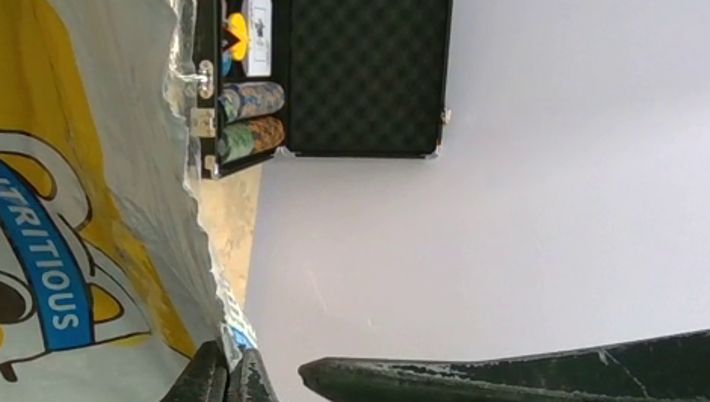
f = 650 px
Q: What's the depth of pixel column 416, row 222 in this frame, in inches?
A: 34.8 inches
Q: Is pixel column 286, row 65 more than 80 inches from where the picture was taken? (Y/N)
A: N
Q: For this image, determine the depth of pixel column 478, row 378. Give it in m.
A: 0.162 metres
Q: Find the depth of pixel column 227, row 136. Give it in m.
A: 0.669 metres
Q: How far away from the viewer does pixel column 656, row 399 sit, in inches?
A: 6.3 inches
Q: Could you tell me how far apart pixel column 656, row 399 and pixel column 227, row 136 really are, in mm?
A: 561 millimetres
